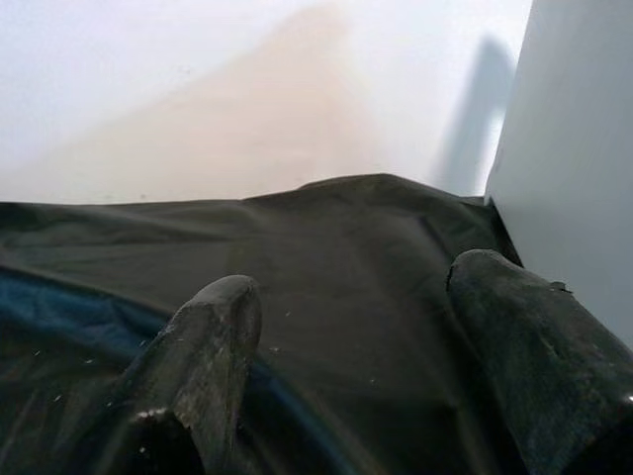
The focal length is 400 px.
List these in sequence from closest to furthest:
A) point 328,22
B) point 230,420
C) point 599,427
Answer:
point 599,427 < point 230,420 < point 328,22

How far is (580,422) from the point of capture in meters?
0.06

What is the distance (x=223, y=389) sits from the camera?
7.1cm

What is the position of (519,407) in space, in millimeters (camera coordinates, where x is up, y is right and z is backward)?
(-30, 35, -70)

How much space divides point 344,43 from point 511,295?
44.6 cm

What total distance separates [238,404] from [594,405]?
0.203 feet

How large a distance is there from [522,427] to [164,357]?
0.203ft

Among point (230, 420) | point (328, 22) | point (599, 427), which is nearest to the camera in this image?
point (599, 427)

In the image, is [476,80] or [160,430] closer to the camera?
[160,430]

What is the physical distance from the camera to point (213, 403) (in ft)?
0.22

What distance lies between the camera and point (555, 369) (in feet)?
0.20

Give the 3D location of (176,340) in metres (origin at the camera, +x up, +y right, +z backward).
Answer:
(-0.017, -0.023, -0.066)

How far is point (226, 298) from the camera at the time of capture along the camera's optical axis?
80 mm

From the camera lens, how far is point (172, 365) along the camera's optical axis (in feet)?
0.20

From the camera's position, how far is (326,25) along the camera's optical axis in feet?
1.46

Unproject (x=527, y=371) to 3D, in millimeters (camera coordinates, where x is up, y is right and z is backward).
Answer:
(-23, 36, -68)

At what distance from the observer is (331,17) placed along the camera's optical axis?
44.1cm

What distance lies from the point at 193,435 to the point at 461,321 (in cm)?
6.4

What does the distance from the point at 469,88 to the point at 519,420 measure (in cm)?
50.4

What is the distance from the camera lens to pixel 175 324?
0.233 ft

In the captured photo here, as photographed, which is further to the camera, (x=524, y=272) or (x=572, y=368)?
(x=524, y=272)

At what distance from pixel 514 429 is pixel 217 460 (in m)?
0.05
